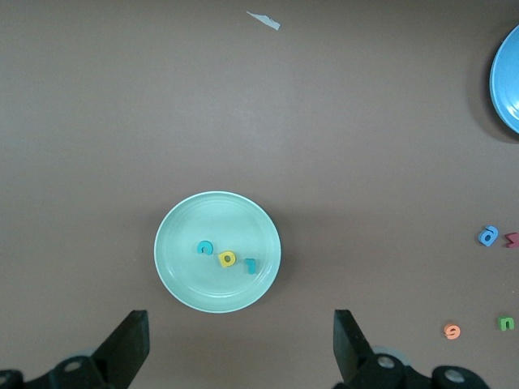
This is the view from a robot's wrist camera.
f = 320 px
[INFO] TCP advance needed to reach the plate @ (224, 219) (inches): 13.5
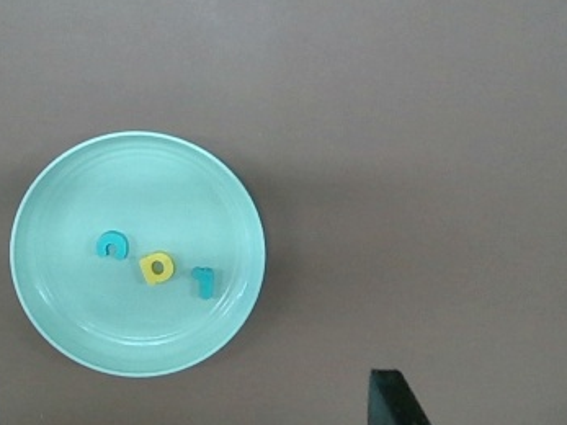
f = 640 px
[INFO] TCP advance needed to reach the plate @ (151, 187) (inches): 13.5
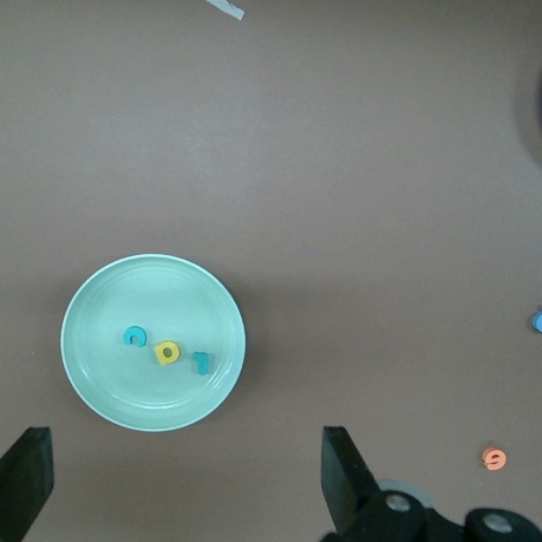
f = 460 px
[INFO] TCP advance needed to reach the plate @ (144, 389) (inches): 13.6
